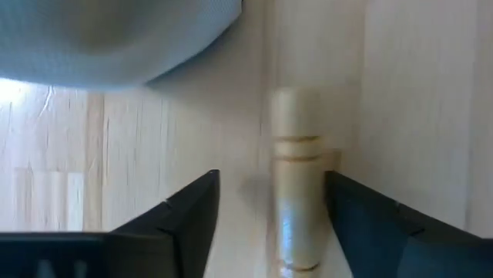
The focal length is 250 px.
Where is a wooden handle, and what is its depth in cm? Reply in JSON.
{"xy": [298, 172], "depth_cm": 9.9}
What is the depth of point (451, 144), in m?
0.11
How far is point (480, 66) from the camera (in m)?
0.10
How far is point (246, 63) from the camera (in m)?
0.12
